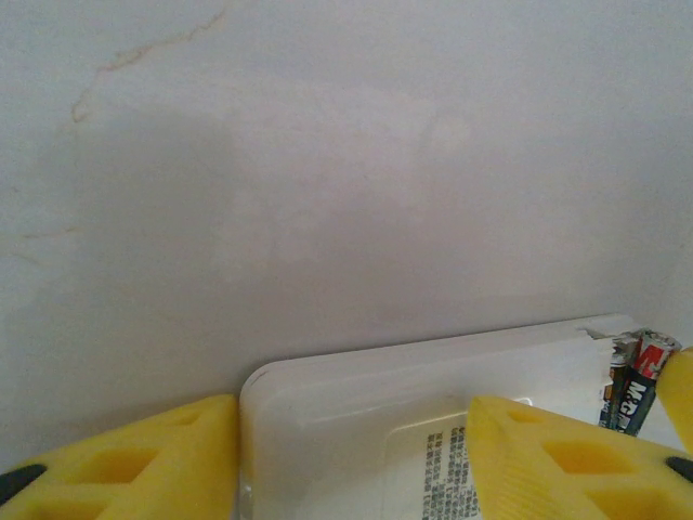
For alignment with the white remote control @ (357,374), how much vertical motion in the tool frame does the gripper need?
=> 1.1 centimeters up
